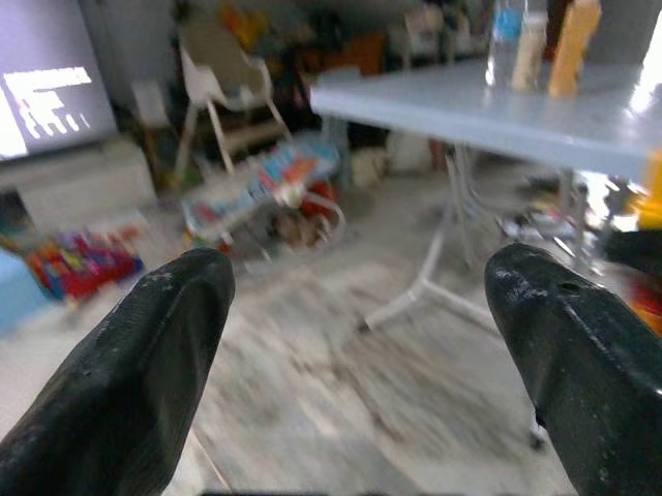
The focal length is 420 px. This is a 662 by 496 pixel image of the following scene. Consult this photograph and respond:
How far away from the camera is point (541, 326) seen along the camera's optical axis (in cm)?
7.7

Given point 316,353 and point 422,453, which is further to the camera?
point 316,353

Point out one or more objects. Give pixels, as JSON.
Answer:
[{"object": "light bench", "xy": [497, 110]}]

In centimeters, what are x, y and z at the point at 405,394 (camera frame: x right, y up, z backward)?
(19.3, -38.4, -109.5)

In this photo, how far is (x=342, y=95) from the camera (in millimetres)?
947

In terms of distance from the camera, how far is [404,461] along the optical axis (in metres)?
0.94

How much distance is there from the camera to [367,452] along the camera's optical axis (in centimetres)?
96.8

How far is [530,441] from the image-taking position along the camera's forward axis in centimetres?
96.4

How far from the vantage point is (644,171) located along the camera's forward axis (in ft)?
1.82

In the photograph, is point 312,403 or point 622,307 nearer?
point 622,307

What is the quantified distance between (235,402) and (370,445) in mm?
367

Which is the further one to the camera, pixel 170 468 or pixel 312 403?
pixel 312 403

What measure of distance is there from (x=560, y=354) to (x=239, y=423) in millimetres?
1094

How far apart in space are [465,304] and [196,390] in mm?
1202

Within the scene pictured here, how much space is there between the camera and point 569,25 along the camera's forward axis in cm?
80.5

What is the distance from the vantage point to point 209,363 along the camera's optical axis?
9.2 centimetres

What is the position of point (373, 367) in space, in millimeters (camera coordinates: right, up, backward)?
(117, -338, -1179)

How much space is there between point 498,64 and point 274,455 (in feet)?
3.44
